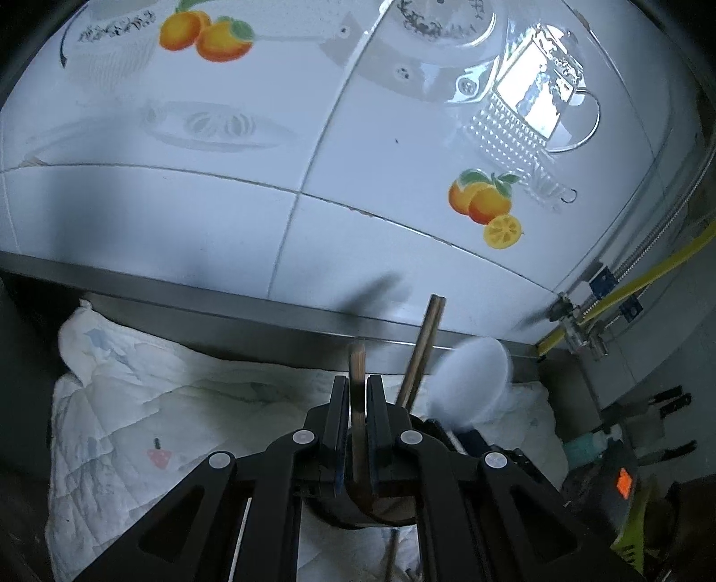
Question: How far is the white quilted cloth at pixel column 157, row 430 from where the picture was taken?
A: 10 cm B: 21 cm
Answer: B

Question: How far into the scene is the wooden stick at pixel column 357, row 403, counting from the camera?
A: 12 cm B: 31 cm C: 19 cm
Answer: A

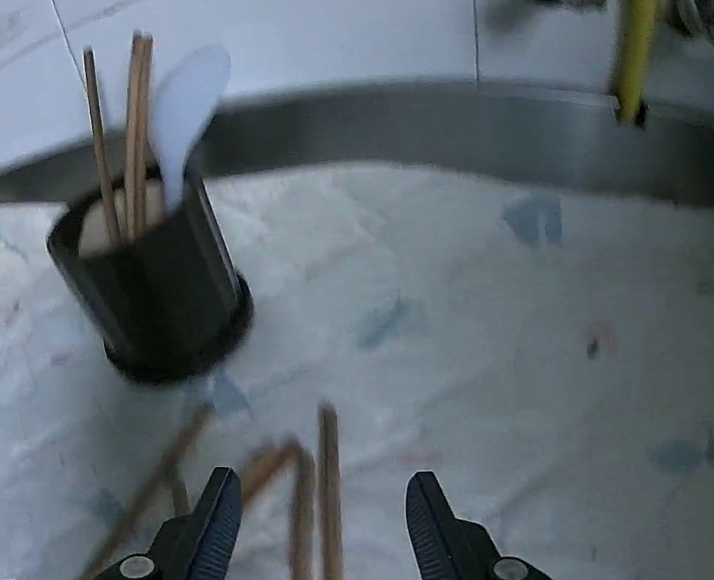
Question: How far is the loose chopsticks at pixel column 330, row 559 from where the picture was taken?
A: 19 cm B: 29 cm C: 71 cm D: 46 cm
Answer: A

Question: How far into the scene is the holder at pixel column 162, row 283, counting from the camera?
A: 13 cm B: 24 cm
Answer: B

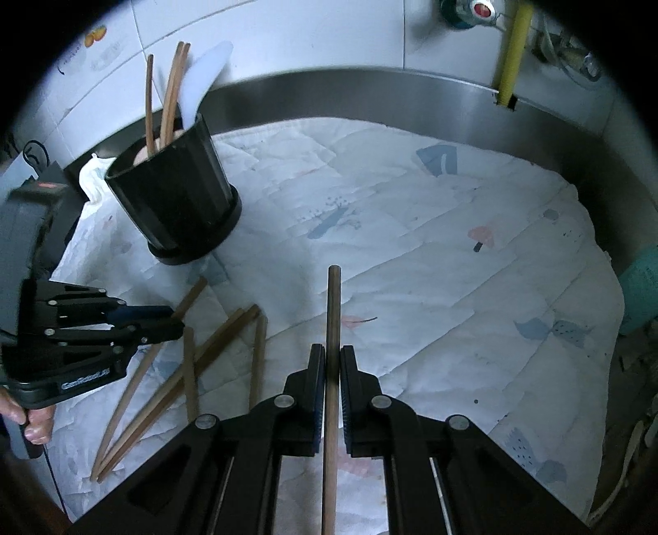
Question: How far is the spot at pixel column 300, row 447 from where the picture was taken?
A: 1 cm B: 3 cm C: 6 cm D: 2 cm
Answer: C

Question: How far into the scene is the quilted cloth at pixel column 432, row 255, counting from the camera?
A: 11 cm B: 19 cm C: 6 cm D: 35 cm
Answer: B

